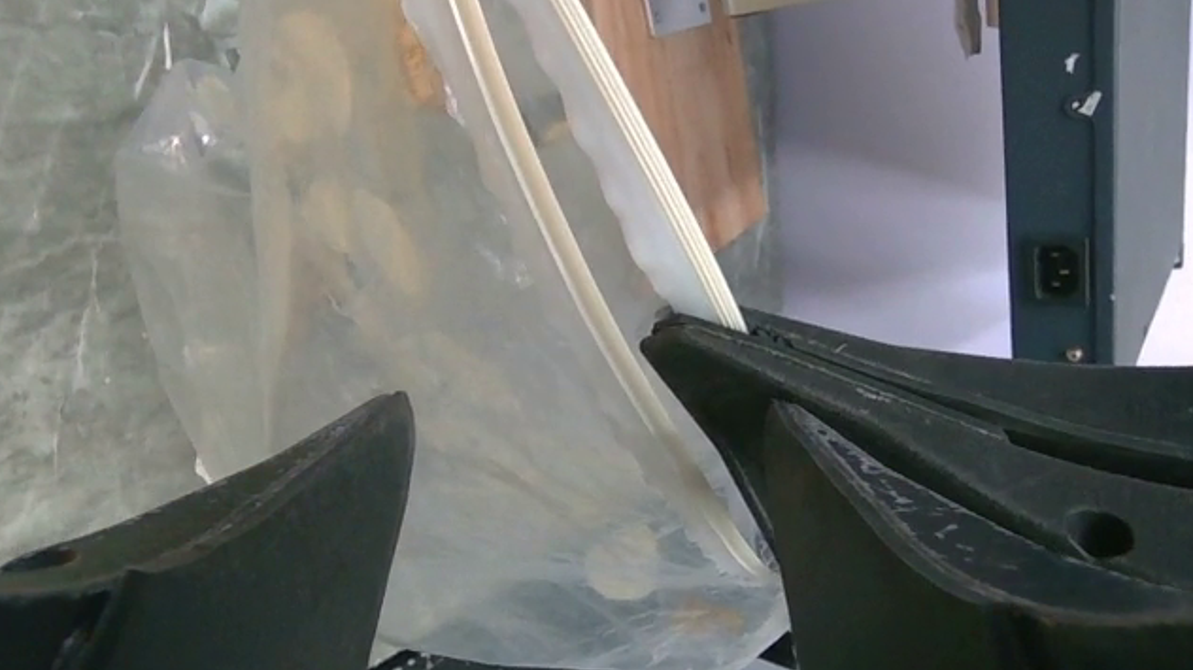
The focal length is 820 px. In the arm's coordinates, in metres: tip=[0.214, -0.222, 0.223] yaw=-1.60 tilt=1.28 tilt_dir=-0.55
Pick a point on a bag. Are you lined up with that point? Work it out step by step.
Bag: at (591, 553)
Where the gripper would land, going straight down: (30, 396)
Gap right in the picture ≈ 0.040 m
Gap up in the picture ≈ -0.034 m
Picture right, in the arm's axes = (cos(yaw), sin(yaw)) = (cos(-1.60), sin(-1.60)) = (-0.029, -1.000)
Picture up, in the arm's axes = (-sin(yaw), cos(yaw)) = (1.000, -0.029)
Move = gap right · picture right + gap up · picture up = 0.040 · (-0.029, -1.000) + (-0.034) · (1.000, -0.029) = (-0.035, -0.039) m
Target = tip + move = (0.214, -0.222) + (-0.035, -0.039) = (0.179, -0.261) m
Length of the move = √((-0.035)² + (-0.039)²) = 0.052 m
Lined up (within 0.02 m)? 0.052 ≥ 0.02, so no
